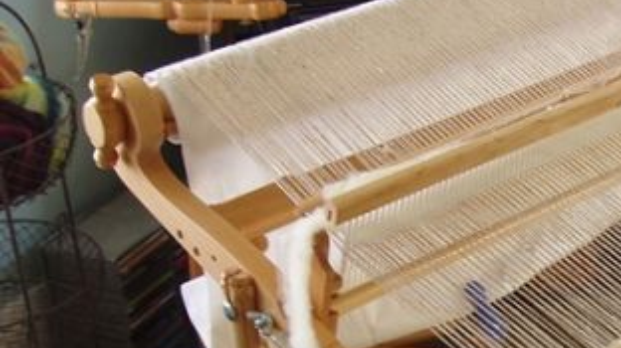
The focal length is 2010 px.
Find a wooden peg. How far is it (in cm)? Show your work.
Position in the image: (104, 122)
Edges: (102, 74), (108, 170)
Size in pixels = √((108 − 102)² + (170 − 74)²) = 96 px
Real size ≈ 8.4 cm
Depth = focal length × real size / size in pixels = 2010 × 8.4 / 96 = 175.9 cm
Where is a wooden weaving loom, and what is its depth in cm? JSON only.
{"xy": [588, 289], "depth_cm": 181.7}
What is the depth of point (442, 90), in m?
1.933
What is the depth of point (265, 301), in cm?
171.1
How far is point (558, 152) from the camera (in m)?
1.823
